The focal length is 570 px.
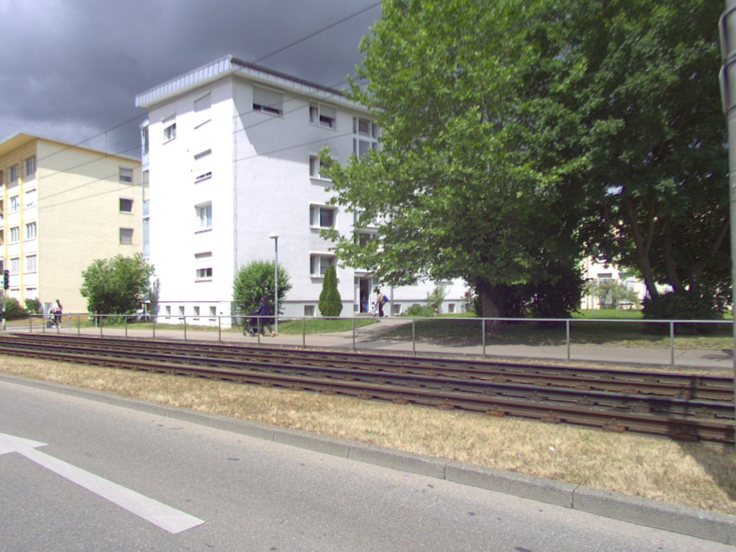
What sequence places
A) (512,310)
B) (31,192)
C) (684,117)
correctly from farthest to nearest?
1. (31,192)
2. (512,310)
3. (684,117)

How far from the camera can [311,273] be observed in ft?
106

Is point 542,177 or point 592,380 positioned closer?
point 592,380

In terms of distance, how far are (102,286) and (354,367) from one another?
960 inches

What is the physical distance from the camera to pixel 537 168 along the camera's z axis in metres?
15.4

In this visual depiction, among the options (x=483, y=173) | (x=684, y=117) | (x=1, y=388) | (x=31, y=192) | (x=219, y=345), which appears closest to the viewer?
(x=684, y=117)

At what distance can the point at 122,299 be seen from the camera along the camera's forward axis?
108 feet

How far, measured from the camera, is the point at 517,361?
13671mm

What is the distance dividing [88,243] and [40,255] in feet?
13.8

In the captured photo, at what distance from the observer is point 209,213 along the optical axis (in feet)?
94.7

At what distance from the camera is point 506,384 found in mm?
10813

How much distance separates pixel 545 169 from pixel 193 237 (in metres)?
20.4

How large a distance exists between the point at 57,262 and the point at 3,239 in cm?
797

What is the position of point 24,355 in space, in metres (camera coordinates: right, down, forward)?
(-10.54, 2.37, 16.73)

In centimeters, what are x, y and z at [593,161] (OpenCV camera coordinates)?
(566, -277, 1479)

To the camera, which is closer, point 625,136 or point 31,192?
point 625,136

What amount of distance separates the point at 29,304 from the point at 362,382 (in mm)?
41776

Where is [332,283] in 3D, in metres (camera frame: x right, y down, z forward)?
(-2.06, 0.44, 32.79)

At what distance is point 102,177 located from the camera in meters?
48.7

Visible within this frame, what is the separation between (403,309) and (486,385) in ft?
85.4

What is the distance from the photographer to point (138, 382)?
10.3 m

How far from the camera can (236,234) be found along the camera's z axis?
2851 centimetres

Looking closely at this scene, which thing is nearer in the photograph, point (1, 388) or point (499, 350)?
point (1, 388)
